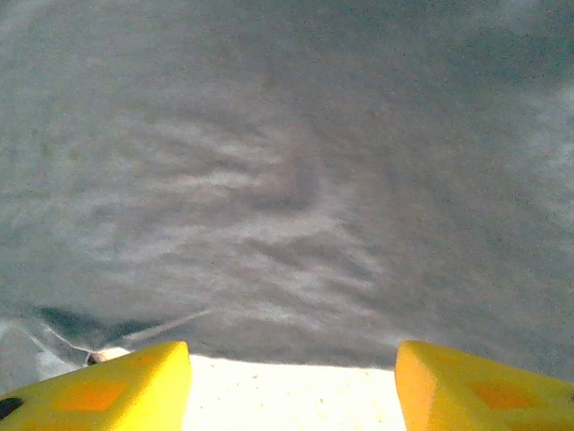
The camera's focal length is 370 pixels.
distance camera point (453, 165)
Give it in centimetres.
Approximately 17.2 cm
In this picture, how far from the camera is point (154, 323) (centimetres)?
Approximately 27.3 cm
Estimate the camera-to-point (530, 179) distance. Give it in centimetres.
Approximately 16.3 cm
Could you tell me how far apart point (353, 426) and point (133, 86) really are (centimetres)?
Approximately 25.5 cm
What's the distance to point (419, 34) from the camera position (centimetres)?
Approximately 16.1 cm
